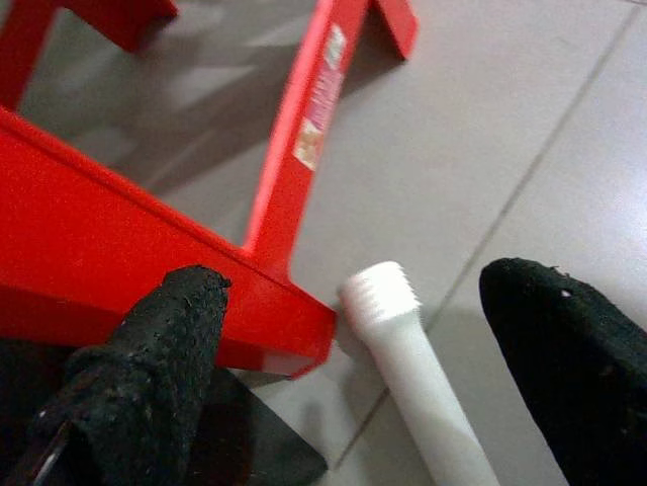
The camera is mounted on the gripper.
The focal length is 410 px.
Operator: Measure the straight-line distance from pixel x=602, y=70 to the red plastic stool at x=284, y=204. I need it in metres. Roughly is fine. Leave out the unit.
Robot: 0.28
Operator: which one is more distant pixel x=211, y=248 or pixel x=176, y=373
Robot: pixel x=211, y=248
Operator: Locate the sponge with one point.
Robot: Not in this picture.
